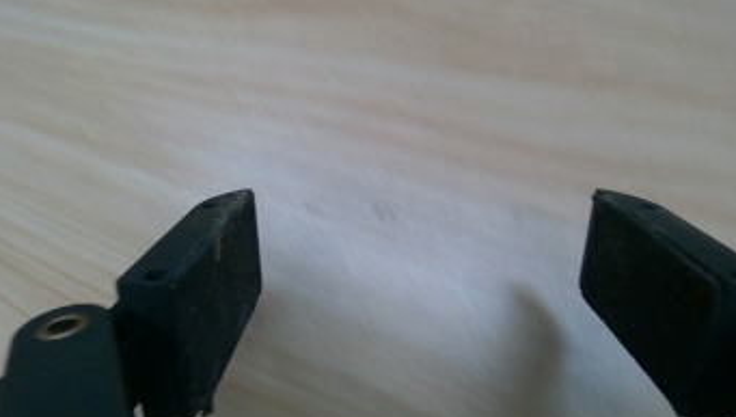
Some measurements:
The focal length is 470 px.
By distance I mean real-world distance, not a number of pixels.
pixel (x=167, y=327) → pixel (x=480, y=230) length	8 cm
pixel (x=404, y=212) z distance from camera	12 cm
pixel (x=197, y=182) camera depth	12 cm
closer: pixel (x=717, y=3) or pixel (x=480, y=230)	Pixel (x=480, y=230)
